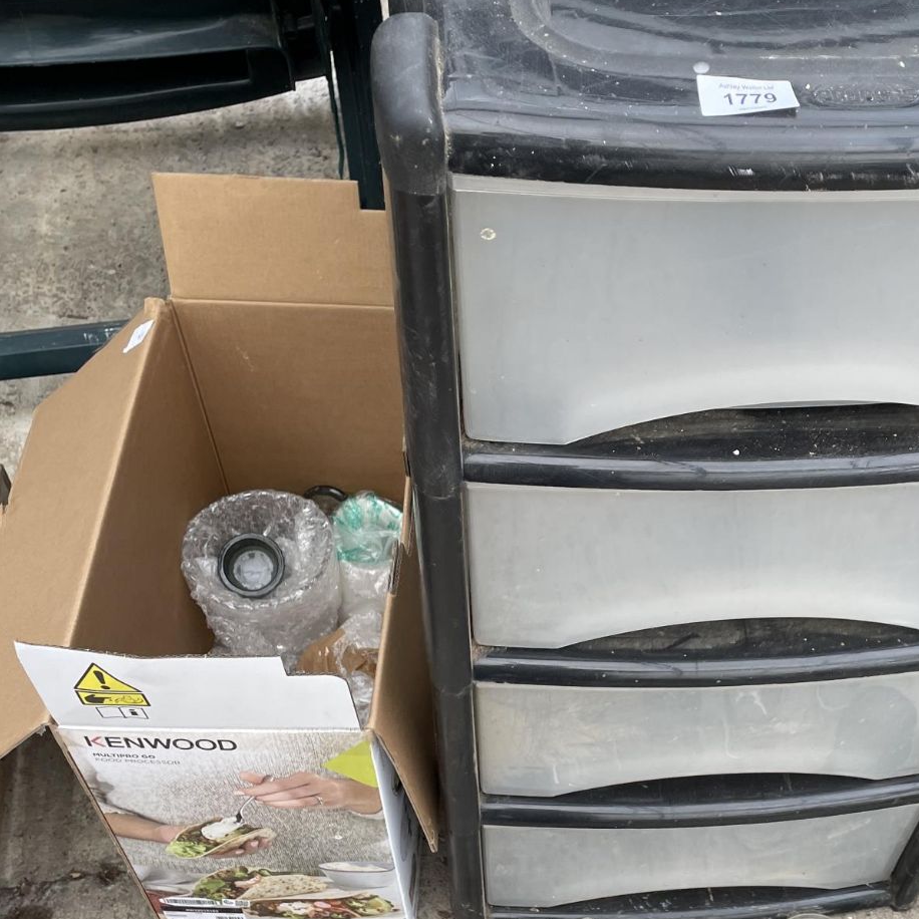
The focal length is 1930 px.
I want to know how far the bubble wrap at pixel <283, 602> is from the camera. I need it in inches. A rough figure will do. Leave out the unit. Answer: 50
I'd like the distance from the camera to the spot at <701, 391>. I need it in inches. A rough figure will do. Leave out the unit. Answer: 37
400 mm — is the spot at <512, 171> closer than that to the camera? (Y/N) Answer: N
